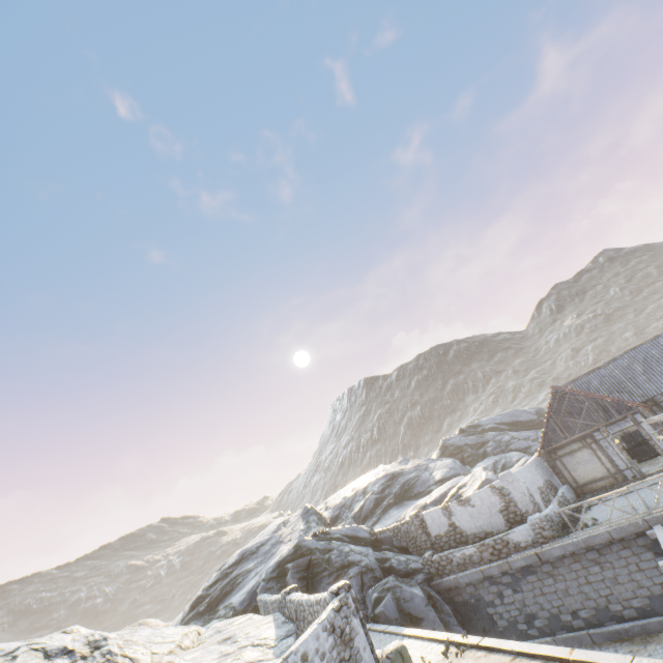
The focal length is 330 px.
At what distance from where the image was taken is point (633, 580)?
13.2 metres

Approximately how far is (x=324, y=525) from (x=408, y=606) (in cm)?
1272

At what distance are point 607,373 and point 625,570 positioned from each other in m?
15.0

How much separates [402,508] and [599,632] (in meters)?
15.1

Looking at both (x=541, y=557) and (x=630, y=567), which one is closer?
(x=630, y=567)

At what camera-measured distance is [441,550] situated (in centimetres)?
1891

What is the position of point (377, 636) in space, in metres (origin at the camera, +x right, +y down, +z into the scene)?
(2.03, 13.43, 14.59)

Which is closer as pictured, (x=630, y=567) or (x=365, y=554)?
(x=630, y=567)

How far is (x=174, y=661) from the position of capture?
12398 millimetres

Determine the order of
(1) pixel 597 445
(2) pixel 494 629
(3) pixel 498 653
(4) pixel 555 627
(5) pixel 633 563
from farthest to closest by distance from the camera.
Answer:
(1) pixel 597 445, (2) pixel 494 629, (4) pixel 555 627, (5) pixel 633 563, (3) pixel 498 653

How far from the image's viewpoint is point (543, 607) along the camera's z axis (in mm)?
14758

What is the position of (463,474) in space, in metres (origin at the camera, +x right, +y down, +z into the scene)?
(11.92, 12.94, 29.91)

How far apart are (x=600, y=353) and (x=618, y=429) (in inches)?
2770

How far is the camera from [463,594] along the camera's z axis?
55.5 feet

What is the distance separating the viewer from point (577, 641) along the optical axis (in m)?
13.6

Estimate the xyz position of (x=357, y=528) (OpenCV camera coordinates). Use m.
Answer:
(1.72, 12.87, 21.62)

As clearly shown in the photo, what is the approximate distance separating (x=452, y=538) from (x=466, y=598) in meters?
2.65

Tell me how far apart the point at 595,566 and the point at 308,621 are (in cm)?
1217

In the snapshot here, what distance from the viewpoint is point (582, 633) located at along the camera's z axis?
13.6 metres

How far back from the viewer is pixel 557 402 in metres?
20.2

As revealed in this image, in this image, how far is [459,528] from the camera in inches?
728

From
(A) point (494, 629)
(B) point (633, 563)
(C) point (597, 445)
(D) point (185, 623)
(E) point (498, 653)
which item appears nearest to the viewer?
(E) point (498, 653)

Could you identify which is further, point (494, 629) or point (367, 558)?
point (367, 558)
